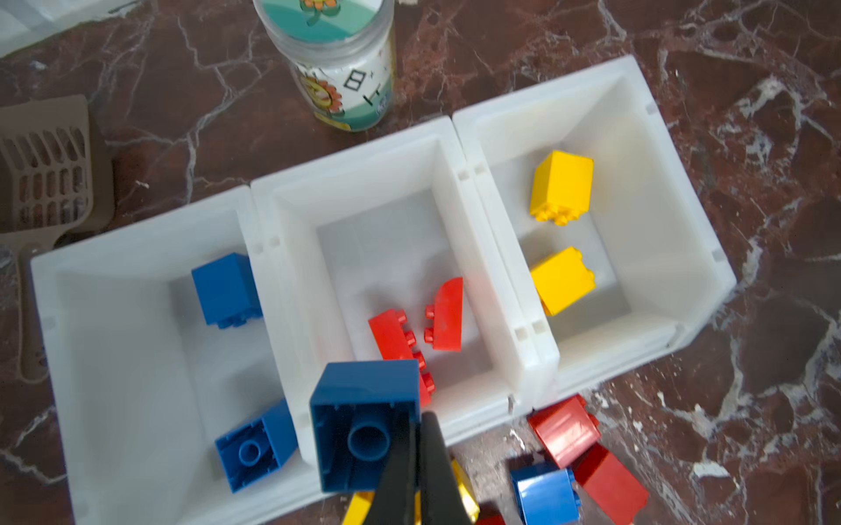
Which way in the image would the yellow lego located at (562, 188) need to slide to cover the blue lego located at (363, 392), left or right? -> left
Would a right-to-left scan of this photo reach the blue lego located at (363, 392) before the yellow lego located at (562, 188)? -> no
